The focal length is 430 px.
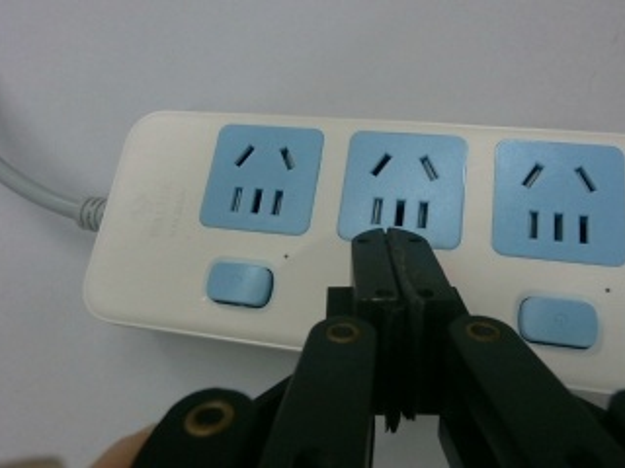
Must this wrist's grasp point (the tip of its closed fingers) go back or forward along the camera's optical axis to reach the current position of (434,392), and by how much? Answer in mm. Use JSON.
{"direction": "back", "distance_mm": 36}

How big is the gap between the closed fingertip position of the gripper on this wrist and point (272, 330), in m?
0.036

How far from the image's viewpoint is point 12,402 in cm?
15.8

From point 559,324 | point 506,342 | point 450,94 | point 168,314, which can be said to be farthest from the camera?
point 450,94

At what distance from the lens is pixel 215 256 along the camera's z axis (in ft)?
0.411

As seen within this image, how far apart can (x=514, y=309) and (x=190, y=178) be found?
101 mm

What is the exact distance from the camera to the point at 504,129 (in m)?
0.117

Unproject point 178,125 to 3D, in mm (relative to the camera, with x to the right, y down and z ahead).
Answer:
(-43, -35, 142)

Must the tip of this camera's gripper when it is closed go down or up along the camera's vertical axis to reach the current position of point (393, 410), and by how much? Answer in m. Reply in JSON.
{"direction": "down", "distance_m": 0.026}

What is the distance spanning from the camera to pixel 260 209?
12.6 cm

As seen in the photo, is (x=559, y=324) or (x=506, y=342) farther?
(x=559, y=324)

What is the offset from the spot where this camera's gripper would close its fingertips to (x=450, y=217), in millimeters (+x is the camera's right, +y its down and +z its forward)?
(18, -12, 1)

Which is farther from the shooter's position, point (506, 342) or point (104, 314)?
point (104, 314)

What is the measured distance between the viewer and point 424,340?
74mm

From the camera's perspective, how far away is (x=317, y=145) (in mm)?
128

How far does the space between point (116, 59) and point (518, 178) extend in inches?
6.97

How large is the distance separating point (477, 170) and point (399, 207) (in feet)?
0.080

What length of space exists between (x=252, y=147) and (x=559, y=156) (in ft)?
0.295

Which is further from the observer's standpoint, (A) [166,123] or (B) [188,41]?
(B) [188,41]

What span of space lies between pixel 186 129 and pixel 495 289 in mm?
106

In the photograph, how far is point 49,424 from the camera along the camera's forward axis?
15.3 centimetres

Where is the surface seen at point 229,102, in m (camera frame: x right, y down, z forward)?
(-0.033, -0.054, 0.177)

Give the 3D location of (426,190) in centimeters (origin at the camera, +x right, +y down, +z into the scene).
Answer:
(3.2, -1.2, 11.7)

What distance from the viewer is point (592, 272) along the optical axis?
0.102 metres

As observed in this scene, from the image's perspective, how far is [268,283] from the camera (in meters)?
0.118

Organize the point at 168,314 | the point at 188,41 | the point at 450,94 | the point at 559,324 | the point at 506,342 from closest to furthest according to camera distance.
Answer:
the point at 506,342
the point at 559,324
the point at 168,314
the point at 450,94
the point at 188,41

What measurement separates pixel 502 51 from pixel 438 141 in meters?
0.069
